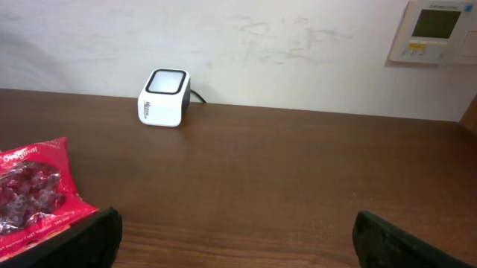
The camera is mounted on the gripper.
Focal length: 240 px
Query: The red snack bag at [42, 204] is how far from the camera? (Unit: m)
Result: About 0.255 m
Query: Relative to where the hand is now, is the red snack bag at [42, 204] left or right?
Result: Left
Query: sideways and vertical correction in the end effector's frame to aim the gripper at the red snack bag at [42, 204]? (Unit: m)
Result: Left: 0.208 m, down: 0.104 m
